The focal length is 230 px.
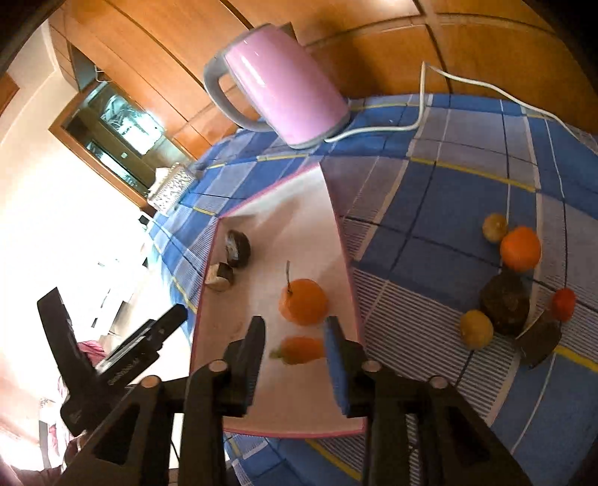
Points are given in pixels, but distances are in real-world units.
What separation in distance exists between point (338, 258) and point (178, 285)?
1.016 ft

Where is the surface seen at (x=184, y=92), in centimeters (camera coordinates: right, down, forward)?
(-46.4, -70.9, 69.1)

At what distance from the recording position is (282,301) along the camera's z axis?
0.19 metres

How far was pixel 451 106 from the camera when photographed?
0.24m

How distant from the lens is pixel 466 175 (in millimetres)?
187

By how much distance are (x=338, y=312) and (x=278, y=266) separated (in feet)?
0.32

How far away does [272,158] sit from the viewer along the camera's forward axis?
0.44 m

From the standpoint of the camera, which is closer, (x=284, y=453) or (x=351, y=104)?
(x=284, y=453)

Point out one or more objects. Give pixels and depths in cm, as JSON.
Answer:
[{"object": "carrot", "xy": [301, 350], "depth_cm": 17.4}, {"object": "orange", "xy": [304, 301], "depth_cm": 18.2}, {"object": "table", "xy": [430, 209], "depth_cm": 19.7}]

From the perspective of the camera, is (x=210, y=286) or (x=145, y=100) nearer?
(x=210, y=286)

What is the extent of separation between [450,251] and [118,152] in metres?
4.72

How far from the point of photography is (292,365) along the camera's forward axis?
18.9 centimetres

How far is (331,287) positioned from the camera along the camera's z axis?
8.27 inches

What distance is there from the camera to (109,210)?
6.248ft

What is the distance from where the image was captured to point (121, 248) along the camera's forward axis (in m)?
2.04

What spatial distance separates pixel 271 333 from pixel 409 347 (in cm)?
13.0

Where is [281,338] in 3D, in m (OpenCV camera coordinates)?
(-0.012, 0.074, 0.211)

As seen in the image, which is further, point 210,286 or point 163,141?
point 163,141
